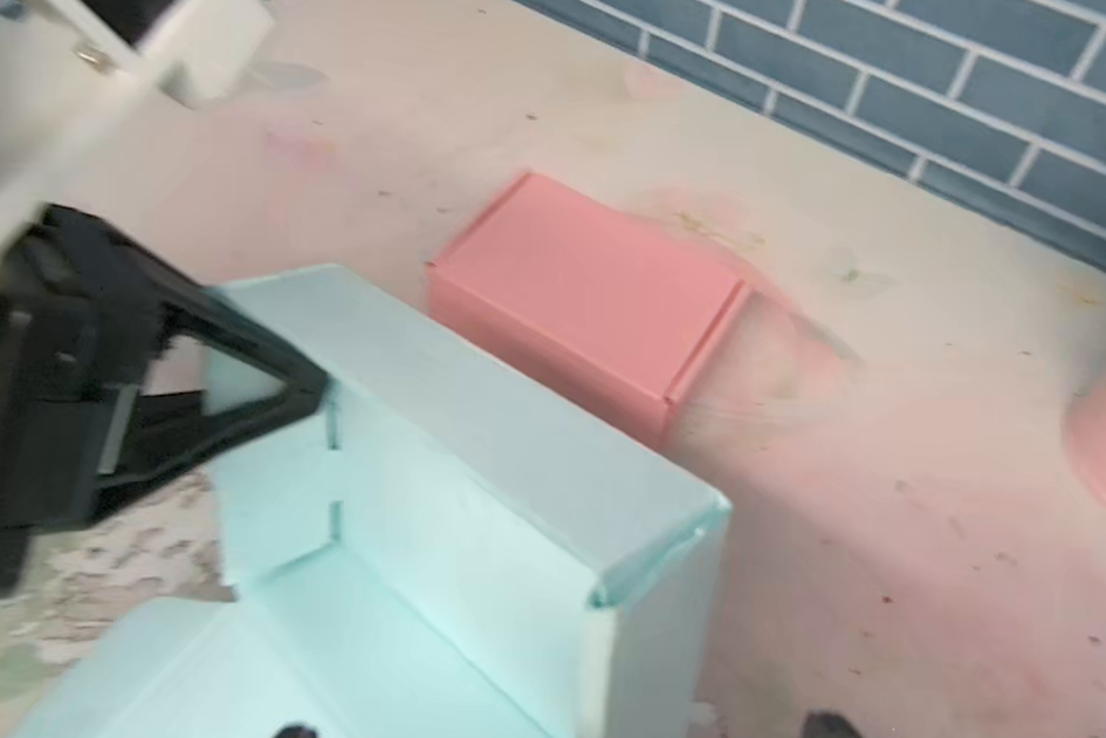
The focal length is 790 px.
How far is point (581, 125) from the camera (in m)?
0.60
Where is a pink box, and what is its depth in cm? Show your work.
Pixel: (565, 287)
Opposite edges: (468, 226), (705, 364)
Size in the image = sqrt((705 - 468)^2 + (364 - 226)^2) = 274 px
Physical size ≈ 15.1 cm
Depth = focal length * physical size / size in the image = 790 * 15.1 / 274 = 43.5 cm
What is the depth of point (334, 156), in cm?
55.4
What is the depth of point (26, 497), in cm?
16.5
